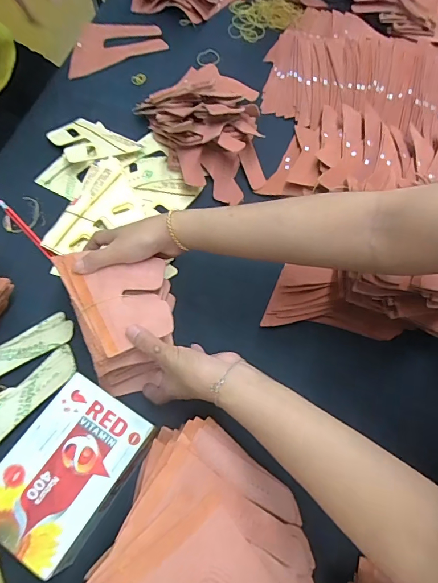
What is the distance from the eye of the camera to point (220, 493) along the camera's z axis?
0.341m

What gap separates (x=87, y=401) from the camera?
42.8 centimetres

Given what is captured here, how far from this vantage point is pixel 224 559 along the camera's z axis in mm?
317

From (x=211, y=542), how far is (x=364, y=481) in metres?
0.135

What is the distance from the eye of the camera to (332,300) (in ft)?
1.628

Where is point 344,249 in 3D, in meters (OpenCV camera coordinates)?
(0.119, -0.040, 0.357)

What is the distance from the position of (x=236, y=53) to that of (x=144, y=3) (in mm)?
212

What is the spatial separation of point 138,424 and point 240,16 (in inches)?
31.23

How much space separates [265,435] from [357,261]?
0.179m

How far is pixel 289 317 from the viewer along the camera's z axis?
50.3 centimetres

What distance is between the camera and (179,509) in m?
0.325

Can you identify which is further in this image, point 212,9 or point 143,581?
point 212,9

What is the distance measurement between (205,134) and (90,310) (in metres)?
0.331

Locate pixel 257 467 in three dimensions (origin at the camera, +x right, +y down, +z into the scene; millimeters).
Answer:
(40, 183, 403)

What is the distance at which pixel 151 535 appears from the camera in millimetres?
313

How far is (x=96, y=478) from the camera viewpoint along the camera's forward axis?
39.8 cm

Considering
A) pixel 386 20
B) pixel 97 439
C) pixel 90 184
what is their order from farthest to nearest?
pixel 386 20 > pixel 90 184 > pixel 97 439

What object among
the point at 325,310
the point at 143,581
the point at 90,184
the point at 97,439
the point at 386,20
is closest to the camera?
the point at 143,581

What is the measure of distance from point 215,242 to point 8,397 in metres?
0.312

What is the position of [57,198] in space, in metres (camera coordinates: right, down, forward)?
(-0.245, -0.143, 0.607)

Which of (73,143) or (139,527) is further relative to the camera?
(73,143)

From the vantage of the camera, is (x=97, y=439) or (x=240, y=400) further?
(x=97, y=439)

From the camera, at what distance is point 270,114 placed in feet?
2.201
